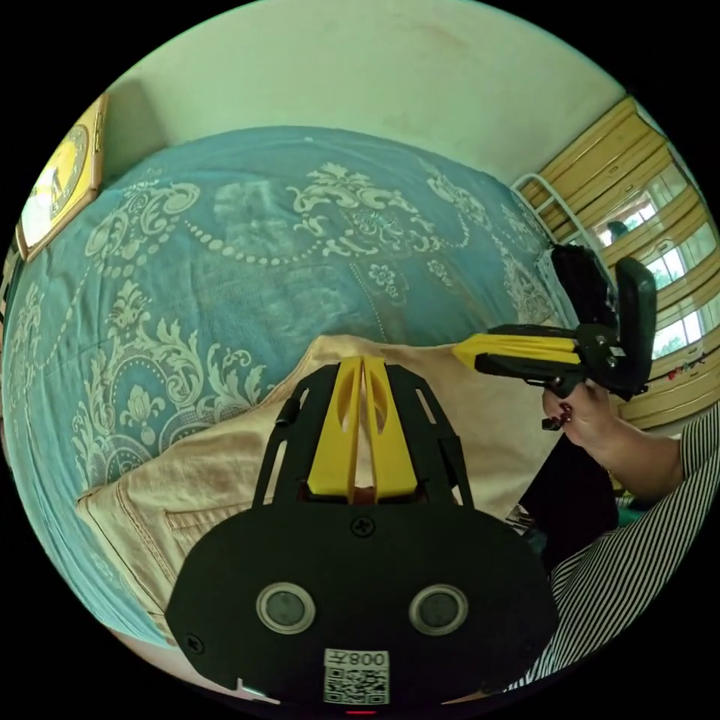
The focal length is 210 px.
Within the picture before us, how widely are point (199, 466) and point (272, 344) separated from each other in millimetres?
203

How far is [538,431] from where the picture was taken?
15.07 inches

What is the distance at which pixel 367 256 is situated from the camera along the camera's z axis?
1.368 feet

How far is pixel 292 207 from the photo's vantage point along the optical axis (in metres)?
0.396

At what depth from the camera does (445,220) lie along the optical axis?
573mm

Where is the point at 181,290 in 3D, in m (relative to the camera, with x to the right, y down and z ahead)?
(-0.311, -0.123, 0.280)

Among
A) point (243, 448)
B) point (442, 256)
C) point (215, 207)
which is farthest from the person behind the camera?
point (442, 256)

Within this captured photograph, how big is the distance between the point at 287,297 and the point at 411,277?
0.876ft

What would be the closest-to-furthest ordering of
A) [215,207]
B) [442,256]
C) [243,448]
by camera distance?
[243,448], [215,207], [442,256]

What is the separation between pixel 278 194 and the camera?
15.50 inches

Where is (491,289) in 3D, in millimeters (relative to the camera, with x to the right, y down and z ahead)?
(389, -213, 534)

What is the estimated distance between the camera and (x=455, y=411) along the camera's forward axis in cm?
35.5

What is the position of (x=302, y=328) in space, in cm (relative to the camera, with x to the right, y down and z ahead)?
(-9.2, -5.1, 33.1)

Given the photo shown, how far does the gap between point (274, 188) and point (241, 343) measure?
0.407 meters

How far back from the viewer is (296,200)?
40.5 cm

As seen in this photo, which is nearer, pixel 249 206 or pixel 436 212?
pixel 249 206

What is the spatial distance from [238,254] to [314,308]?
18.6cm

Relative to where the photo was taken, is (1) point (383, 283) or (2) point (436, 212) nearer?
(1) point (383, 283)

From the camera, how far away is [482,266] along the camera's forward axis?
555 millimetres

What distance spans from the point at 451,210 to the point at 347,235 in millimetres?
496

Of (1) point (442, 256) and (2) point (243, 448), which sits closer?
(2) point (243, 448)

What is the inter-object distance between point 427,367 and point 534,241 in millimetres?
1349

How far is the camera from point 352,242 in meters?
0.416
